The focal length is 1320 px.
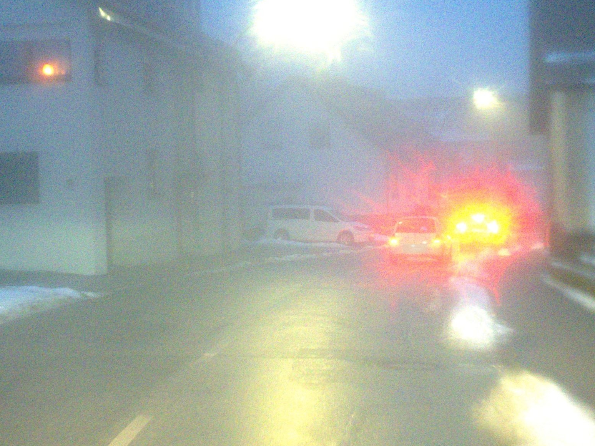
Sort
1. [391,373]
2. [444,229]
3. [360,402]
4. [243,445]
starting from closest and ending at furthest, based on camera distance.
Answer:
[243,445]
[360,402]
[391,373]
[444,229]

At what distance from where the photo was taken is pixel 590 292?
66.4ft

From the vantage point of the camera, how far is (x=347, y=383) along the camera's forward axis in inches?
452

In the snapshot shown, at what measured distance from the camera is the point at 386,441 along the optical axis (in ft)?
28.5

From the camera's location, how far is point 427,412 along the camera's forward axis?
10023 mm

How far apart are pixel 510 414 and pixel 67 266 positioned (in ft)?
67.8

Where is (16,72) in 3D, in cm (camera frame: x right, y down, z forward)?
(-684, -365, 3202)

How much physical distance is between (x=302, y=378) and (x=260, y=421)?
242 centimetres

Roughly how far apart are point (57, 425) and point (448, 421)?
2798mm

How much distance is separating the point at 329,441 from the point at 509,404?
128 cm

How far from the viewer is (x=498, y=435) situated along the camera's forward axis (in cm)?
906

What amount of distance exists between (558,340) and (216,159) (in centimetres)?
2686

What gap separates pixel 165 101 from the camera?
3421cm

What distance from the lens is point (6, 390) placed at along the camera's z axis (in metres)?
10.6

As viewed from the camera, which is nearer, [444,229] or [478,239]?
[444,229]

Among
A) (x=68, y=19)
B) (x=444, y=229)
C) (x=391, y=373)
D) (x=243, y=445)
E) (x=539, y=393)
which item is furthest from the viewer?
(x=444, y=229)

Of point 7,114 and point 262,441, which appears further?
point 7,114

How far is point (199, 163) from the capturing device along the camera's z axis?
38.5m

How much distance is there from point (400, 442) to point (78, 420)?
2.25 m

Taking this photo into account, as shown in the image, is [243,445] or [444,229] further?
[444,229]

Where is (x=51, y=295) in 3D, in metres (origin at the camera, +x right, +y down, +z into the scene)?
(-3.74, 1.10, 20.04)

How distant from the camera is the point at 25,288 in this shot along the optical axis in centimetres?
2155

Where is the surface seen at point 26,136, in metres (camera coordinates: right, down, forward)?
(-5.88, -1.86, 28.49)
